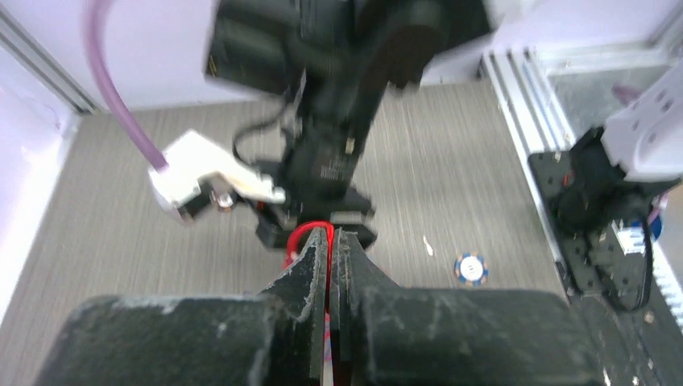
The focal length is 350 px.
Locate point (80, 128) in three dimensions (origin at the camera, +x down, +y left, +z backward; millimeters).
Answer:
(-113, 447, -591)

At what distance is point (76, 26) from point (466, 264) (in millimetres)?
648

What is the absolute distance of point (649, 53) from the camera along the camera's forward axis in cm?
57.5

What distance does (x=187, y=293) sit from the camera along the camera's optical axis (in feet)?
1.453

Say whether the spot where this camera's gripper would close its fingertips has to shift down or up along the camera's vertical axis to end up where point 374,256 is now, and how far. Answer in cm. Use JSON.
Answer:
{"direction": "down", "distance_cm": 6.3}

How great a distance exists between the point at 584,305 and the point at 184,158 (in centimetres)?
45.2

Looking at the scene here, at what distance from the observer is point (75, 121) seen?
23.90 inches

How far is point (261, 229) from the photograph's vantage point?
245 millimetres

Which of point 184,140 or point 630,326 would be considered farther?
point 630,326

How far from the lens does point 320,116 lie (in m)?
0.233

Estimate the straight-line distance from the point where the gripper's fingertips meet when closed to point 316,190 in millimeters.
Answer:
108

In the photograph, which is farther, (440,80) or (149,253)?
(440,80)

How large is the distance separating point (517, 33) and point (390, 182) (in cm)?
34.1

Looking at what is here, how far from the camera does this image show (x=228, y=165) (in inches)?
9.00

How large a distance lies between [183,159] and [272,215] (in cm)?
6.9

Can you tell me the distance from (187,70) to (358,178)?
0.352 m

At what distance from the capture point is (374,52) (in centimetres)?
18.4

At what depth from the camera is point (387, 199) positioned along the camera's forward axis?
19.20 inches

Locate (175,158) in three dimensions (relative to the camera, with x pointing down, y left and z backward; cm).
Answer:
(-2.3, 10.7, -22.2)

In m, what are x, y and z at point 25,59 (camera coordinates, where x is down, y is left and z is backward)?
(-0.206, 0.486, -0.530)

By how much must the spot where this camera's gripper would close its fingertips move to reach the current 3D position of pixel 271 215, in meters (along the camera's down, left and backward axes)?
(-0.003, 0.047, -0.098)

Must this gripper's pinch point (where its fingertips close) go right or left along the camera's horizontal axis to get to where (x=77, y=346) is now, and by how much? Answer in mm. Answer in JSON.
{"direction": "left", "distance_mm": 20}

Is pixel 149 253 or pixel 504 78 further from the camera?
pixel 504 78

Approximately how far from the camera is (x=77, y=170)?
0.547 meters

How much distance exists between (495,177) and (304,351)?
0.496 m

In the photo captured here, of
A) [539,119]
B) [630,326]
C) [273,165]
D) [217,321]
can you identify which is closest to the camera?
[217,321]

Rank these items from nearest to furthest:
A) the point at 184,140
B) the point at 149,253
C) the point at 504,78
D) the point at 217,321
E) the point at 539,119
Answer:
the point at 217,321 < the point at 184,140 < the point at 149,253 < the point at 539,119 < the point at 504,78
